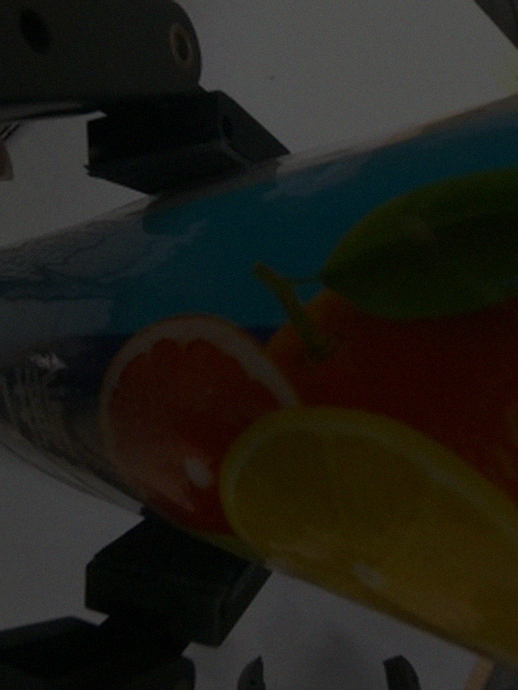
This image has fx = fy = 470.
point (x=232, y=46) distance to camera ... 28.1 cm
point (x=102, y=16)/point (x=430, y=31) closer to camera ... point (x=102, y=16)
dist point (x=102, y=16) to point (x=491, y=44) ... 40.6 cm
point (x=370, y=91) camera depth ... 31.4 cm
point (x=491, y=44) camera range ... 34.8 cm
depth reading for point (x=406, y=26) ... 32.2 cm
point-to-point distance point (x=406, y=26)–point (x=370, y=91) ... 6.2 cm
